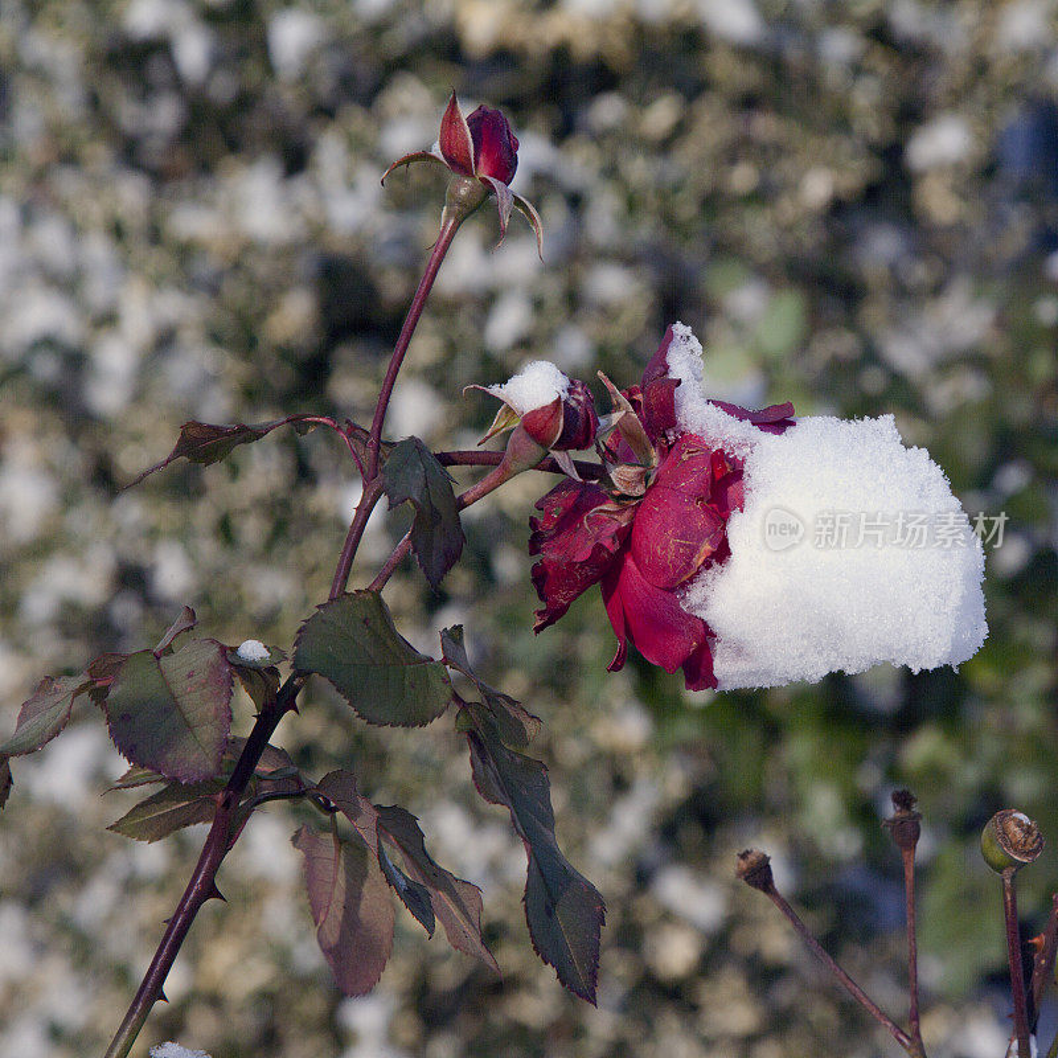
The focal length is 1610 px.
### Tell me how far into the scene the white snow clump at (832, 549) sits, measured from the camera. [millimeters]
The white snow clump at (832, 549) sits about 303 mm away.

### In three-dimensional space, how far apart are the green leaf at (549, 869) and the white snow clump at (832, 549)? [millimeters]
Close to 81 mm.

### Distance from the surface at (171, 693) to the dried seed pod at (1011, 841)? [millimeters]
It's about 162 mm.

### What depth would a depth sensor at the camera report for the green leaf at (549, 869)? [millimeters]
About 307 mm from the camera.

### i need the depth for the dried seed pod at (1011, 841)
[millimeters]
Depth: 311 mm.

